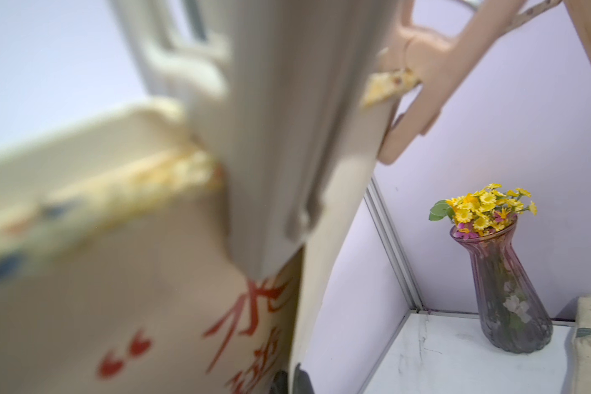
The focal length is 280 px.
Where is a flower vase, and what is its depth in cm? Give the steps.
Location: (516, 321)
Opposite edges: (487, 234), (526, 352)
Apparent size = √((526 - 487)² + (352 - 234)²) = 124 px
Real size ≈ 20.9 cm
Depth = focal length × real size / apparent size = 280 × 20.9 / 124 = 47.2 cm
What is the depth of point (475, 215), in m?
0.447
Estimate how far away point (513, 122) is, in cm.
46.5
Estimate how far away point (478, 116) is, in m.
0.492
